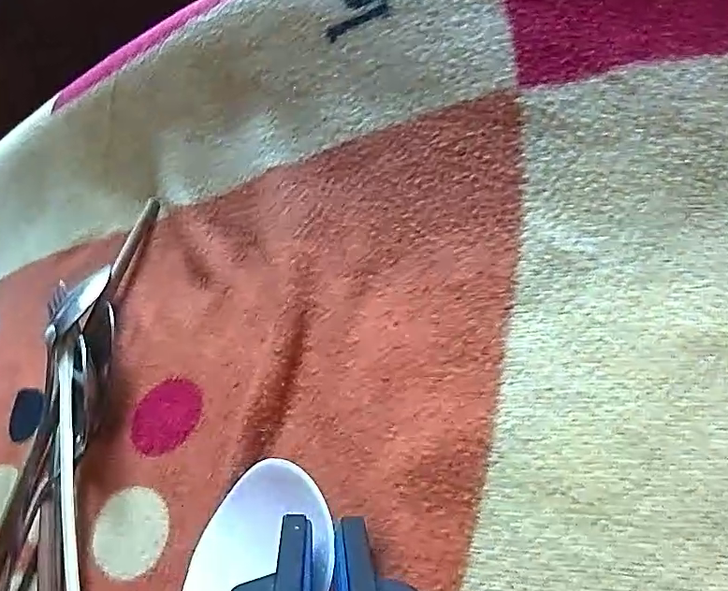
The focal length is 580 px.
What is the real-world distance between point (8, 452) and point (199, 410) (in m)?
0.131

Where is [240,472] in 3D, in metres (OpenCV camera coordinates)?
(-0.034, 0.049, 0.154)

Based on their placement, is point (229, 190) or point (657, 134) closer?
point (657, 134)

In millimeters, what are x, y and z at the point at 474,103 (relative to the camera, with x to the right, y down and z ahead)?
(33, -57, 162)

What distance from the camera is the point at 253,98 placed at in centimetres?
20.8

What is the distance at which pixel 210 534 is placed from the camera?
0.141 meters

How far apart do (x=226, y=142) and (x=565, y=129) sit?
12.8 cm

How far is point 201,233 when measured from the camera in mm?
217

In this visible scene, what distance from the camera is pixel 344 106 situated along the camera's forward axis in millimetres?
187

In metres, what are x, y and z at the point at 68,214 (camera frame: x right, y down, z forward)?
(-0.153, -0.048, 0.275)

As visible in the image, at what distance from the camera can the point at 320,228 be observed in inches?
7.17

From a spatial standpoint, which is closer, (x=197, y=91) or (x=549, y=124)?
(x=549, y=124)

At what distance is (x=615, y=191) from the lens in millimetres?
136

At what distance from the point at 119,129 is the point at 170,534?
19.0 centimetres

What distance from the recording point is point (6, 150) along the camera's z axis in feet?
1.025

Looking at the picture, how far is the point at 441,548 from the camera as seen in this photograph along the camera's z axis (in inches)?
4.47

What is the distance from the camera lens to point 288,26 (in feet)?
0.649

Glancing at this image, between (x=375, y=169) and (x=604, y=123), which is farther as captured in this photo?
(x=375, y=169)

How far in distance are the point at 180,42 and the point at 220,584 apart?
21.3 centimetres

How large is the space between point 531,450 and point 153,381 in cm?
13.5

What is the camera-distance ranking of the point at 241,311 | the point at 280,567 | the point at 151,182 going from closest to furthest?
the point at 280,567 < the point at 241,311 < the point at 151,182

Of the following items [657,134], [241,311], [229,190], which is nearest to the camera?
[657,134]

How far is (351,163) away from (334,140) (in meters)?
0.012
